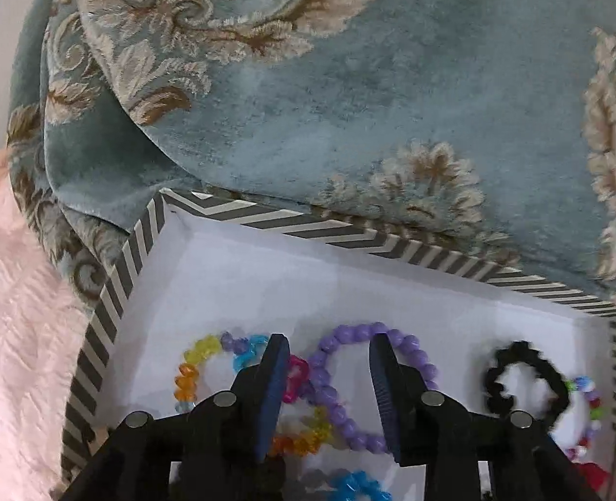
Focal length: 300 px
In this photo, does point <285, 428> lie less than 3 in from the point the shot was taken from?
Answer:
No.
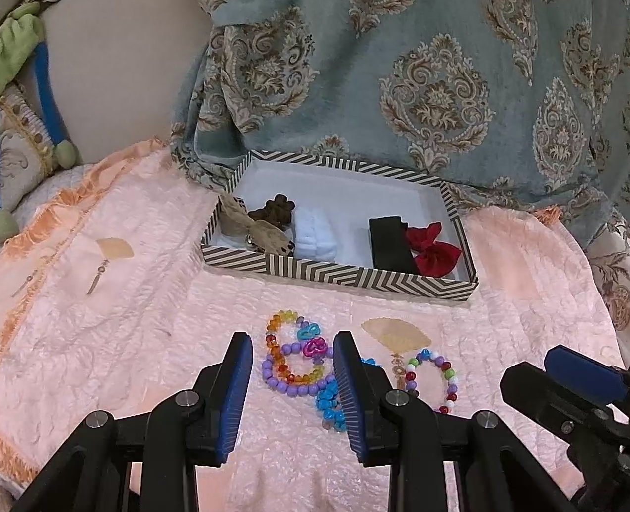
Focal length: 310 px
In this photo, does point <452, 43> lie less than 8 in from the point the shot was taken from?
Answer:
No.
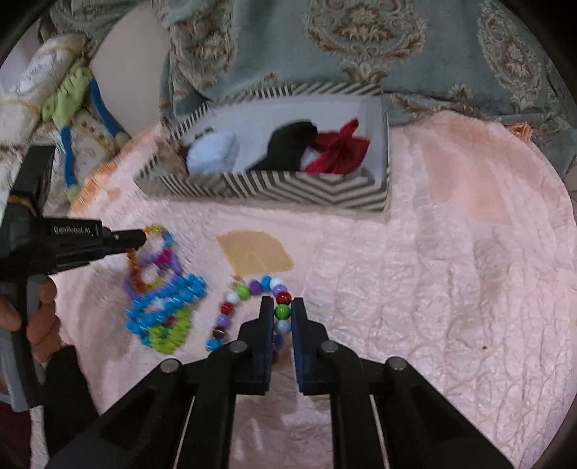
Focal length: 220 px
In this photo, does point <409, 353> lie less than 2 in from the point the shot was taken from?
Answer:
No.
